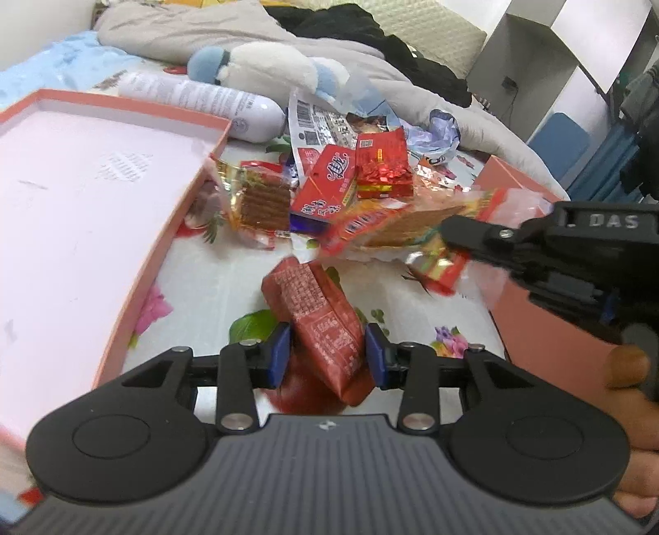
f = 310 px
Give me the range from the camera to the grey blanket at (173, 32). Give it in centimetres. Just the number.

44.7

Which of the plush toy at (268, 69) and the open pink box at (193, 181) is at the greater distance from the camera?

plush toy

Judge whether the wafer packet at (263, 197) lies more than 60 cm away from the camera.

No

Need the closer of the red box at (325, 185) and the dark red snack packet at (317, 312) to the camera.

dark red snack packet

Not the pixel distance, the real one: how far is the red box at (325, 185) from the red foil packet at (382, 164) in centimetres? Just the number.

6.3

